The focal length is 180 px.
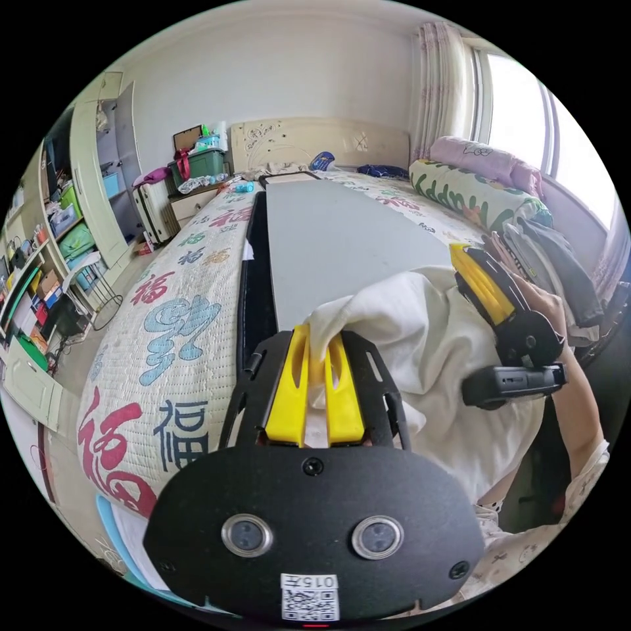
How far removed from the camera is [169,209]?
1.990m

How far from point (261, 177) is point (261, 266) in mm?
2322

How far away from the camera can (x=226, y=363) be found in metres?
0.345

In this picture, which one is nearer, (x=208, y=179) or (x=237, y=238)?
(x=237, y=238)

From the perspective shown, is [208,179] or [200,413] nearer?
[200,413]

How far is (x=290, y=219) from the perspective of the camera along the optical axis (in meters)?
0.779

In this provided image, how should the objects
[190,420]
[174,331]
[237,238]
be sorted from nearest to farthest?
[190,420] < [174,331] < [237,238]

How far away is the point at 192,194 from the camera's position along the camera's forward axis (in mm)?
1830

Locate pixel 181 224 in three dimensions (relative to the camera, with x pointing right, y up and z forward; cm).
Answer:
(-201.9, 145.9, 206.3)

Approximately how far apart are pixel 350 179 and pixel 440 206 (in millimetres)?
1125

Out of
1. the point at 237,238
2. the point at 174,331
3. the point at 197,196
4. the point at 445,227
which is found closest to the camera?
the point at 174,331

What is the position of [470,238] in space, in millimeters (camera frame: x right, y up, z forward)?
(913, 502, 808)

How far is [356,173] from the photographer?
2332 millimetres

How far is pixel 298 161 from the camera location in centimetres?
237.2

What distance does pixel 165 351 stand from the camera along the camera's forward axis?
35.8cm

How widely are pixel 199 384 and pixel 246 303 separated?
0.220 metres

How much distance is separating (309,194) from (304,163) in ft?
6.224

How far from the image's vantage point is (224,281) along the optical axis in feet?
1.665

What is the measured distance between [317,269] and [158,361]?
1.587 feet

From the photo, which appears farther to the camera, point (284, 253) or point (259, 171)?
point (259, 171)

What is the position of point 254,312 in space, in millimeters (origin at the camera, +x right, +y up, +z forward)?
(-148, 25, 417)

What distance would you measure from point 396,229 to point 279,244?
515 millimetres

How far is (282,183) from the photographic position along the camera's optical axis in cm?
162.2
